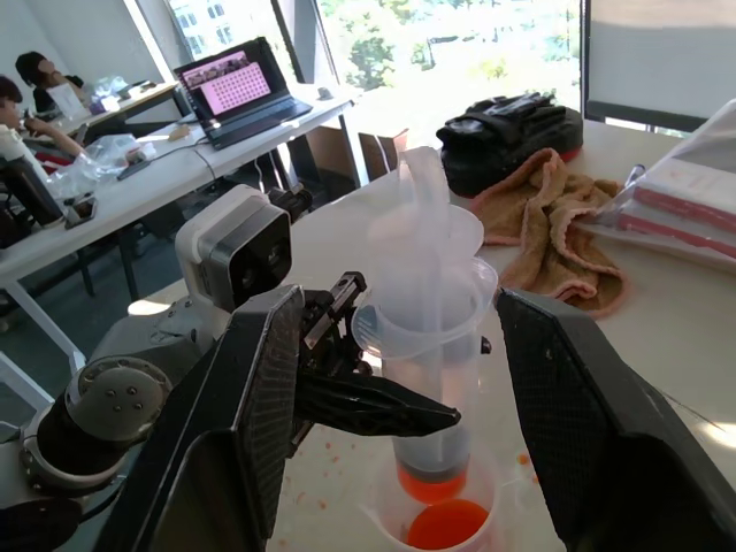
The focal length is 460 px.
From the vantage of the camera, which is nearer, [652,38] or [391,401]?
[391,401]

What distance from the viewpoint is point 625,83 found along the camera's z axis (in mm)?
925

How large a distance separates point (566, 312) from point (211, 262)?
0.507 ft

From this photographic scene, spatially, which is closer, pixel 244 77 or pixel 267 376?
pixel 267 376

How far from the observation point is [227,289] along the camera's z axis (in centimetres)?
20.0

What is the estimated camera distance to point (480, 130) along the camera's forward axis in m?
0.647

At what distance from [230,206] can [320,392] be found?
96 millimetres

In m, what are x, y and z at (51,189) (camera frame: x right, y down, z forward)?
(-0.971, -0.266, 1.405)

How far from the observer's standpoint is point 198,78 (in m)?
1.523

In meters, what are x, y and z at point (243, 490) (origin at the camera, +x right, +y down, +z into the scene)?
(-0.017, 0.030, 0.063)

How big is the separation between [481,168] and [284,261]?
47.9 centimetres

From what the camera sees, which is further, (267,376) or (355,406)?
(355,406)

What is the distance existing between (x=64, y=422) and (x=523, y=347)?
278mm

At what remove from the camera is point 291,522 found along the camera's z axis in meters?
0.345

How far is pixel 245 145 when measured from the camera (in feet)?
4.634

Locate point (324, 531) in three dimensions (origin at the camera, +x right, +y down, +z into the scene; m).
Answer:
(-0.027, 0.190, 0.332)

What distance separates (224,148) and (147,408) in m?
1.314

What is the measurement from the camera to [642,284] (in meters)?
0.444

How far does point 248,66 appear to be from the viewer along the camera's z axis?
5.141 ft

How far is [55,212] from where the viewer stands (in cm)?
130.8

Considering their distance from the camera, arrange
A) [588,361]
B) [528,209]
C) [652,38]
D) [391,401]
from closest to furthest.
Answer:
[588,361]
[391,401]
[528,209]
[652,38]

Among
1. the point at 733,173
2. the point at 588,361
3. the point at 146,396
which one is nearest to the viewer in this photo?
the point at 588,361
